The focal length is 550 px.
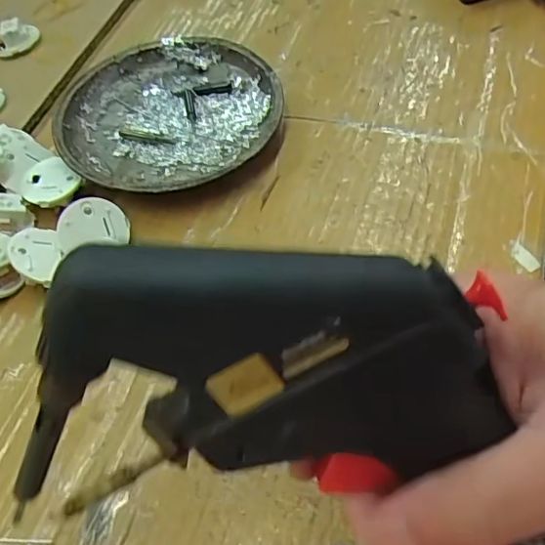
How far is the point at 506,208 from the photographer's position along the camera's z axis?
30.1cm

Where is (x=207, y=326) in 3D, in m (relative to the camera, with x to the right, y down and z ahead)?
(-0.016, 0.014, 0.139)

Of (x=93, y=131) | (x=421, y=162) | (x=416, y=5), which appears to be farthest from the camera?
(x=416, y=5)

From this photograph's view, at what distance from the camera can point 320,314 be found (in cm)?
13.8

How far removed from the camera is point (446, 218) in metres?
0.302

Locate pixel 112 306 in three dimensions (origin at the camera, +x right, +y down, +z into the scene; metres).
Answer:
(-0.040, 0.008, 0.136)

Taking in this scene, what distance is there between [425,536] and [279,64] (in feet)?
1.097

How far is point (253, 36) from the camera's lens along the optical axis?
421 millimetres

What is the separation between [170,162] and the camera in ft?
1.145

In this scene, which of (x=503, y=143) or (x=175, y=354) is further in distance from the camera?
(x=503, y=143)

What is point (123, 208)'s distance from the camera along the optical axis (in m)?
0.317

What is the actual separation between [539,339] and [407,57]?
27.9 centimetres

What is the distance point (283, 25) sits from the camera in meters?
0.422

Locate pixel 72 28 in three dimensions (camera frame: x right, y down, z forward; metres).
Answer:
(-0.173, -0.212, 0.476)

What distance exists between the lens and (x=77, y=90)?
1.233 feet

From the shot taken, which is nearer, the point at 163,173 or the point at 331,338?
the point at 331,338

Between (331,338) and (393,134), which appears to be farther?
(393,134)

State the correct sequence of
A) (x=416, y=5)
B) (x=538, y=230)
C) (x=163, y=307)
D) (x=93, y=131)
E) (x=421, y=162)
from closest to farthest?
(x=163, y=307) → (x=538, y=230) → (x=421, y=162) → (x=93, y=131) → (x=416, y=5)

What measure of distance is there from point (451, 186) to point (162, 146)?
0.182m

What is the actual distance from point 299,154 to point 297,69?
8.4cm

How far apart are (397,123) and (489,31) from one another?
112mm

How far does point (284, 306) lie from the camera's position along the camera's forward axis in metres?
0.138

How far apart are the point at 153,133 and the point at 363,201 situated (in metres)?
0.149
